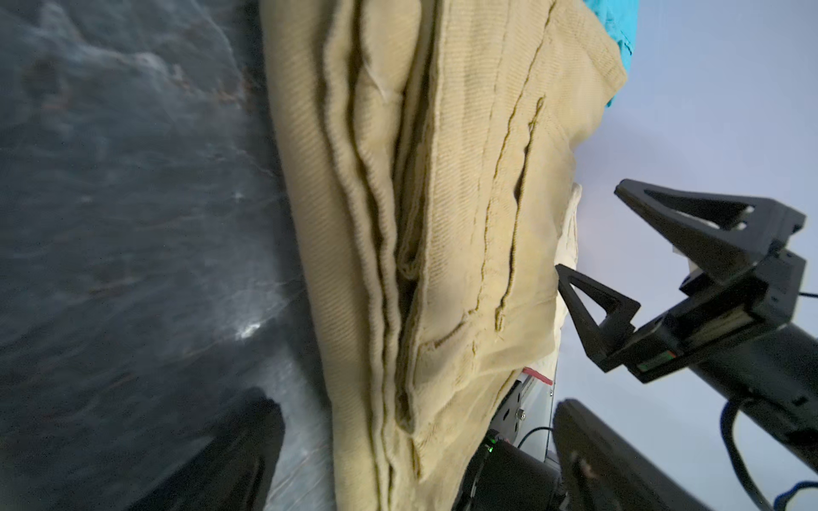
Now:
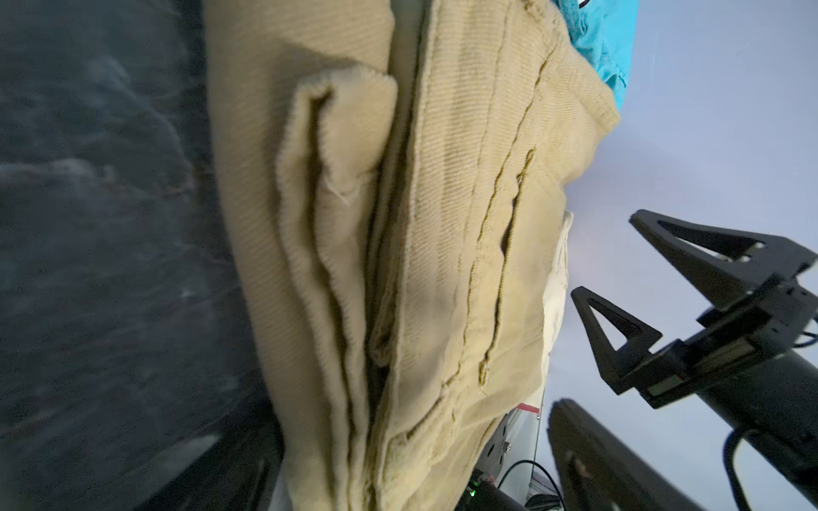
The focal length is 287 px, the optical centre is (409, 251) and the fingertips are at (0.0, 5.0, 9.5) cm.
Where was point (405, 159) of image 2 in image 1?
[428, 80]
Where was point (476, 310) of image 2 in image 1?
[493, 249]
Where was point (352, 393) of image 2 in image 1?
[387, 288]
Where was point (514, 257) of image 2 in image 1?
[527, 207]
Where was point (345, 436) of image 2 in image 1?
[381, 330]
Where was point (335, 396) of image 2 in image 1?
[373, 286]
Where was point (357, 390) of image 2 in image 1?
[391, 286]
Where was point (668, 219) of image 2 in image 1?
[655, 188]
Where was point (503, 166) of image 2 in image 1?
[516, 106]
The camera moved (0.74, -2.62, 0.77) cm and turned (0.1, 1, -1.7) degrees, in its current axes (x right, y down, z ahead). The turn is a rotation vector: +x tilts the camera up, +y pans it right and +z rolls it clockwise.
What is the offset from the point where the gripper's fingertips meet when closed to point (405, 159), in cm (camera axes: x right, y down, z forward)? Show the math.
Same point in image 1: (428, 80)
Lens distortion: small
With the camera's turn undone = (428, 80) rotated by (-0.1, -1, 1.7) degrees = (428, 81)
Disparity in y = 81 − 159 = -78 px
Pixels from centre = 81 − 251 = -170 px
Depth = (focal length × move down − pixels from centre × move ahead) ÷ disparity = (287 × (-2.62) − (-170) × 0.77) ÷ (-78) = (-751.94 − (-130.9)) ÷ (-78) = -621.04 ÷ (-78) = 8.0 cm
Right of the camera ≈ -0.1 cm
Down from the camera ≈ -2.4 cm
Offset = (right, down, depth) − fingertips = (-0.1, -2.4, 8.0) − (0.0, 5.0, 9.5) = (-0.1, -7.4, -1.5) cm
Would the fingertips close on that exact spot? no
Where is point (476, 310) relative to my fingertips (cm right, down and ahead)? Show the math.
Same point in image 1: (493, 249)
Lens distortion: small
With the camera's turn undone = (493, 249) rotated by (-0.1, -1, 1.7) degrees = (488, 252)
Disparity in y = 252 − 310 = -58 px
Pixels from centre = 252 − 251 = 1 px
Depth = (focal length × move down − pixels from centre × move ahead) ÷ disparity = (287 × (-2.62) − 1 × 0.77) ÷ (-58) = (-751.94 − 0.77) ÷ (-58) = -752.71 ÷ (-58) = 13.0 cm
Right of the camera ≈ 3.0 cm
Down from the camera ≈ 2.5 cm
Offset = (right, down, depth) − fingertips = (3.0, 2.5, 13.0) − (0.0, 5.0, 9.5) = (3.0, -2.5, 3.5) cm
Would the fingertips close on that exact spot? no
